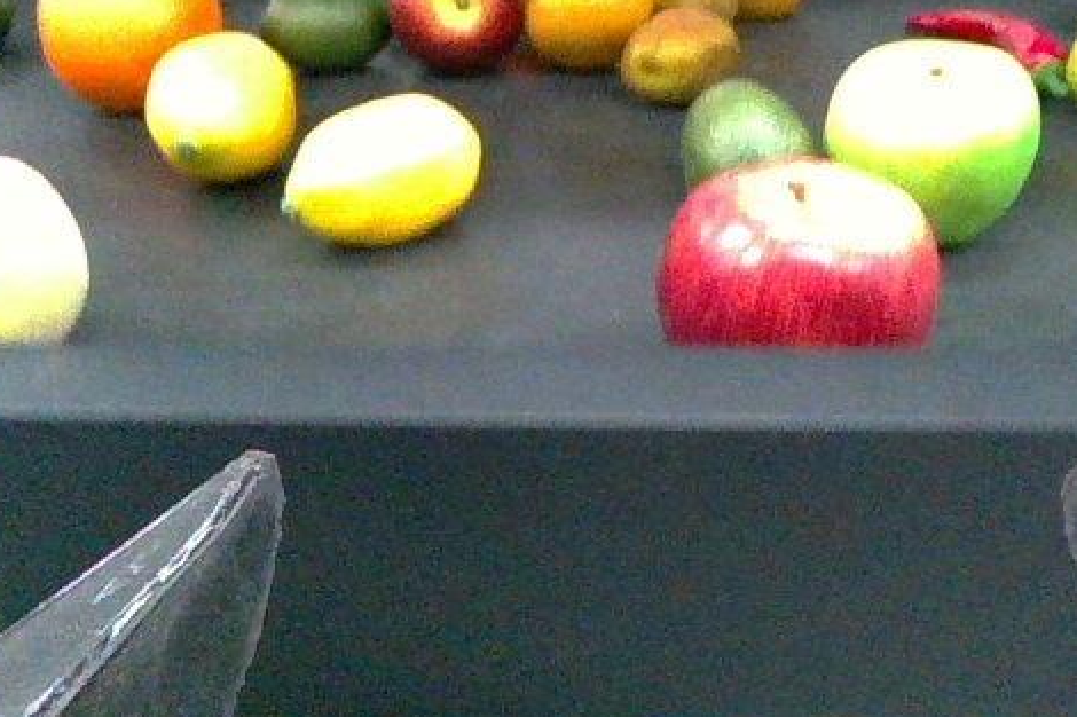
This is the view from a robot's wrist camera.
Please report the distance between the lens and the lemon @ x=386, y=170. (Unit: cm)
36.8 centimetres
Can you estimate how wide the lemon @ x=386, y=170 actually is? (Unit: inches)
2.4 inches
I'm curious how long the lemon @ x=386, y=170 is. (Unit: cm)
8.7 centimetres
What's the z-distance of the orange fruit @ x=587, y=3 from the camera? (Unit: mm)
542 millimetres
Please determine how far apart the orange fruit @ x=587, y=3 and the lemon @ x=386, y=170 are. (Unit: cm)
22.7 centimetres
